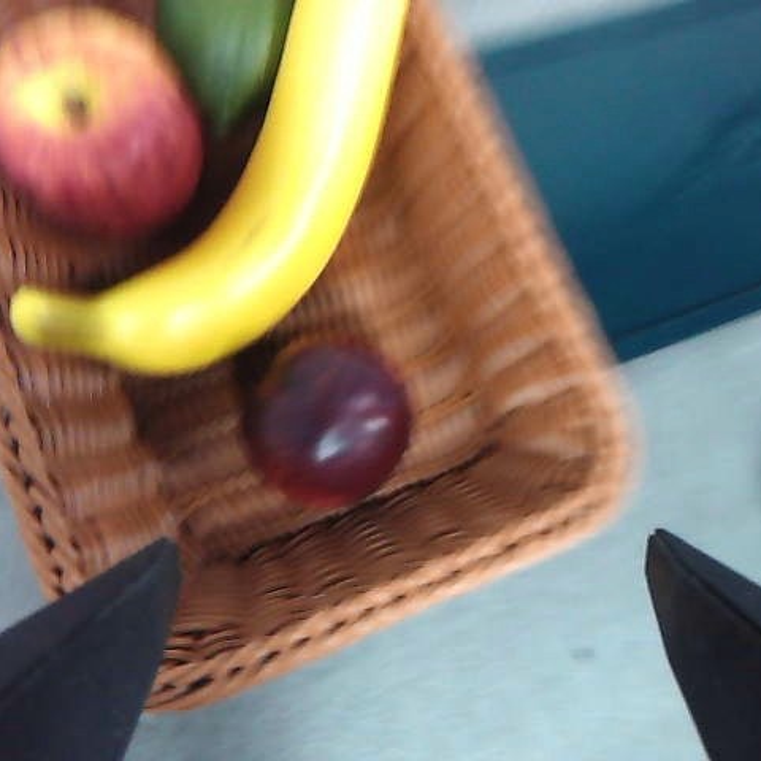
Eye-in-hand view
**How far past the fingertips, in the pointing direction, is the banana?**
6.2 in.

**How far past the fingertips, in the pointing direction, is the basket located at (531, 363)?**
5.9 in.

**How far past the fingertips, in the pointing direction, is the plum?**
4.1 in.

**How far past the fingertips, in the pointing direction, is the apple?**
5.6 in.

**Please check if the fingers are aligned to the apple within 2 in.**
No.

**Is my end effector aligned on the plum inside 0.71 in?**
No.

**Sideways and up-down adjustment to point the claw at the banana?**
Left 2.3 in, then up 1.3 in.

